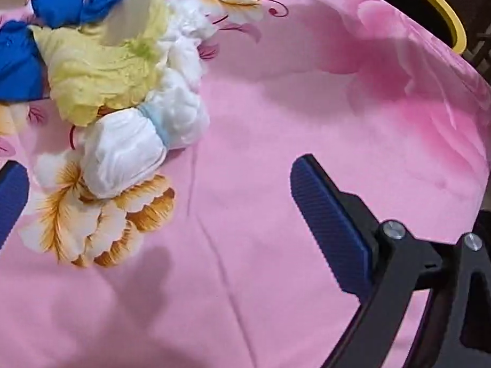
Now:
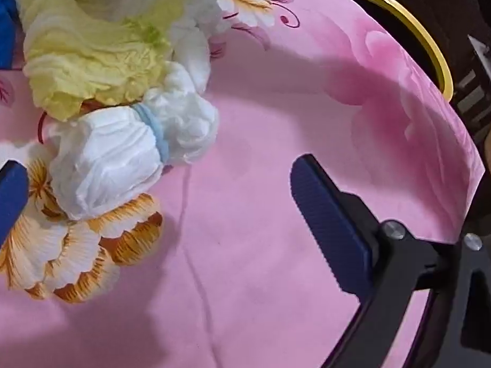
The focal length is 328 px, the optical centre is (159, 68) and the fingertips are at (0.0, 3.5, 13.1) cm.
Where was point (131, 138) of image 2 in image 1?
[134, 129]
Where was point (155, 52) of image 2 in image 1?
[148, 62]
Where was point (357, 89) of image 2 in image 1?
[351, 59]
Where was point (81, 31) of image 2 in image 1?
[88, 57]
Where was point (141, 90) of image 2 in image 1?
[142, 94]
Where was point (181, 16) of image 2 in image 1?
[166, 31]
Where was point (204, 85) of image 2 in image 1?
[198, 81]
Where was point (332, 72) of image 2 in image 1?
[323, 49]
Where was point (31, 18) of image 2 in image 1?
[50, 55]
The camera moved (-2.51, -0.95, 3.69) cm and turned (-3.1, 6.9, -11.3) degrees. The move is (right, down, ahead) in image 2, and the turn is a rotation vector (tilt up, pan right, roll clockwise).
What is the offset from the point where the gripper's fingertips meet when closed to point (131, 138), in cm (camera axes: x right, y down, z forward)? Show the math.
In image 1: (134, 129)
Lens distortion: small
With the camera's turn undone = (134, 129) rotated by (3.1, -6.9, 11.3) degrees = (84, 102)
Disparity in x = 84 - 131 = -47 px
Pixels from centre = 84 - 159 = -75 px
Depth = (focal length * move right - pixels from centre * move ahead) / disparity = (328 * (-2.51) - (-75) * 3.69) / (-47) = (-823.28 - (-276.75)) / (-47) = -546.53 / (-47) = 11.6 cm
Right of the camera = (x - centre x) * depth / focal length = (131 - 159) * 11.6 / 328 = -1.0 cm
Down from the camera = (y - centre y) * depth / focal length = (138 - 68) * 11.6 / 328 = 2.5 cm
From the fingertips = (right, down, depth) - fingertips = (-1.0, 2.5, 11.6) - (0.0, 3.5, 13.1) = (-1.0, -1.0, -1.5) cm
Between the fingers? maybe
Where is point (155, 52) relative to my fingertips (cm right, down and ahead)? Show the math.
In image 1: (148, 62)
Lens distortion: small
With the camera's turn undone = (148, 62) rotated by (3.1, -6.9, 11.3) degrees = (111, 38)
Disparity in x = 111 - 155 = -44 px
Pixels from centre = 111 - 159 = -48 px
Depth = (focal length * move right - pixels from centre * move ahead) / disparity = (328 * (-2.51) - (-48) * 3.69) / (-44) = (-823.28 - (-177.12)) / (-44) = -646.16 / (-44) = 14.7 cm
Right of the camera = (x - centre x) * depth / focal length = (155 - 159) * 14.7 / 328 = -0.2 cm
Down from the camera = (y - centre y) * depth / focal length = (52 - 68) * 14.7 / 328 = -0.7 cm
From the fingertips = (right, down, depth) - fingertips = (-0.2, -0.7, 14.7) - (0.0, 3.5, 13.1) = (-0.2, -4.2, 1.6) cm
Between the fingers? no
